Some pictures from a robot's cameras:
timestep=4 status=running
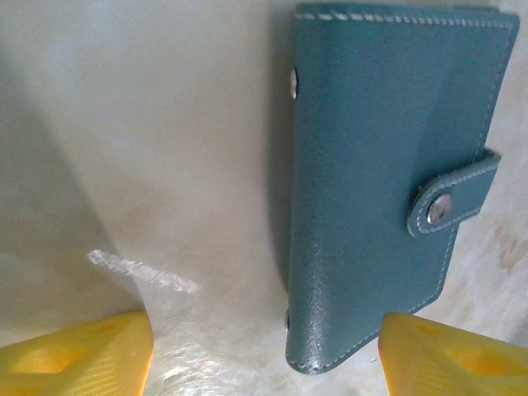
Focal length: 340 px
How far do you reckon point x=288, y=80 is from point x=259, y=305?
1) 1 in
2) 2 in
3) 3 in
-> 3
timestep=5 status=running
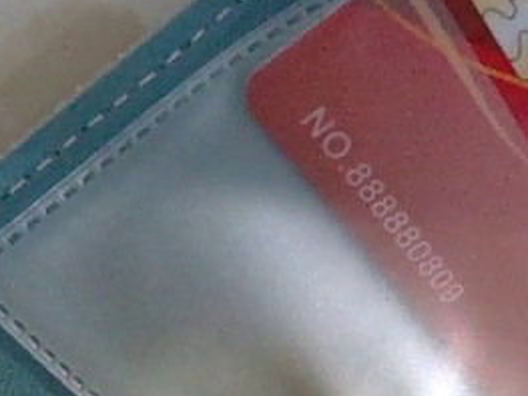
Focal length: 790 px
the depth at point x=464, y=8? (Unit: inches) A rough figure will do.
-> 3 in.
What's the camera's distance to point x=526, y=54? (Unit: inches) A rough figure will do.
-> 3 in.
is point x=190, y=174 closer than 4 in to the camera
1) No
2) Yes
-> 2
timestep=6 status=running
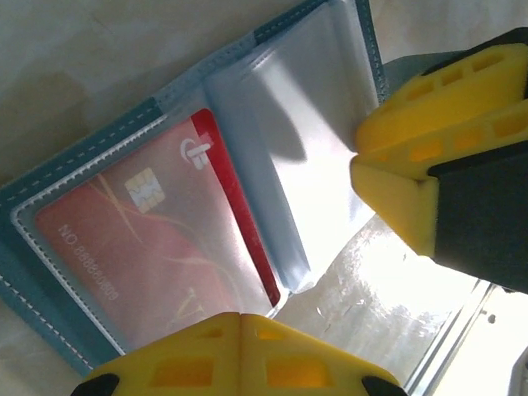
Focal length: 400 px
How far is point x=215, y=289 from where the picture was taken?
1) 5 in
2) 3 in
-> 1
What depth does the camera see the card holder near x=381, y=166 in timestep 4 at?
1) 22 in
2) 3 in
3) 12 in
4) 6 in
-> 2
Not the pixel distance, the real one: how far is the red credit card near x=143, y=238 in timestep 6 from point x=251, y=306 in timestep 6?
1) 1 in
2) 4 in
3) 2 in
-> 3
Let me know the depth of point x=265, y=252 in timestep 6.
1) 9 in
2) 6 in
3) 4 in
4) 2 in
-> 2
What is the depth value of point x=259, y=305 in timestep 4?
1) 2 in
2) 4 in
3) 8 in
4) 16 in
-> 2
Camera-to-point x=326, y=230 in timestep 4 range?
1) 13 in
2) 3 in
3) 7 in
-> 2
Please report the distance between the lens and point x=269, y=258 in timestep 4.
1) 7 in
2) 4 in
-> 2
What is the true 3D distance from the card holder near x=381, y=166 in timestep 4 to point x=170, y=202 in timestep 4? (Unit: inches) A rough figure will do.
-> 2 in.
